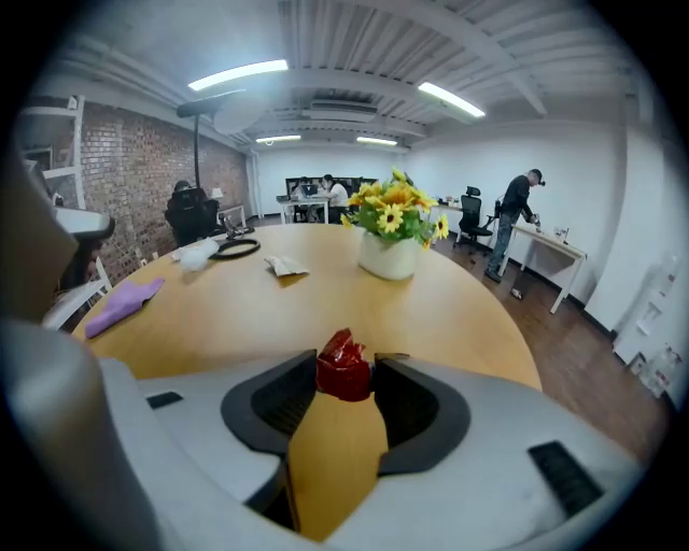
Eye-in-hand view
What is the distance between the camera and point (253, 271) (metres)? Roughly is fine.

About 0.3 m

What is the depth value of the red wrapper (metres)? Roughly is fine. Write 'missing' for anything that's not in the picture.

About 0.1 m

